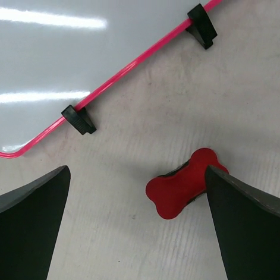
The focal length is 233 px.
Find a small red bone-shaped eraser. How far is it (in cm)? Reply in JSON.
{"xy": [182, 184], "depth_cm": 20.4}
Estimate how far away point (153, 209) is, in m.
0.235
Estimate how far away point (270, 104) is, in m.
0.209
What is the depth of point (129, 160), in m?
0.245
